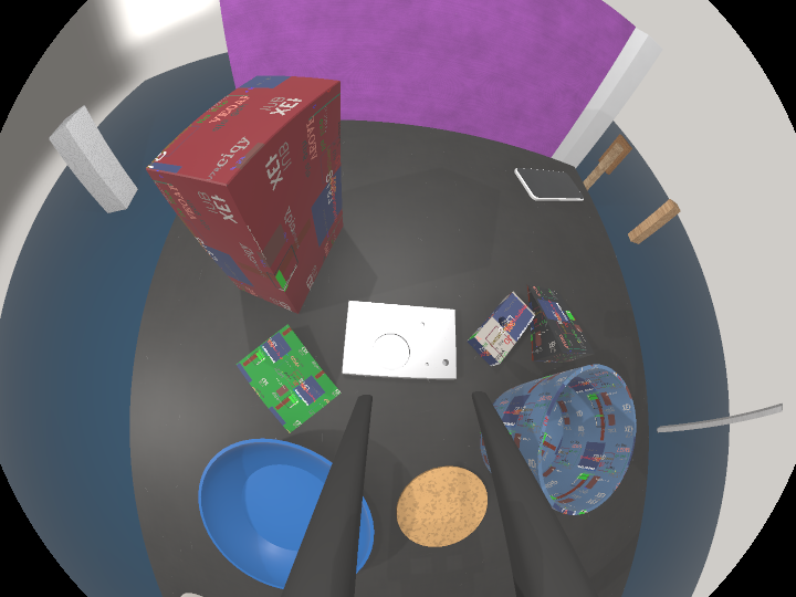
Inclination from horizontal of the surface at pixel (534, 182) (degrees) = 0
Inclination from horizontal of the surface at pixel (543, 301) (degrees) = 29
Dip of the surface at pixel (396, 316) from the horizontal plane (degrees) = 0
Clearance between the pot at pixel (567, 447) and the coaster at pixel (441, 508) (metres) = 0.014
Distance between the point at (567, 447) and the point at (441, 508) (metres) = 0.165
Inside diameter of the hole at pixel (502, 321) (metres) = 0.012
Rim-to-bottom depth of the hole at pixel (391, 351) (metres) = 0.005
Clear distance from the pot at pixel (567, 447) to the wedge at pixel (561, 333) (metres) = 0.025
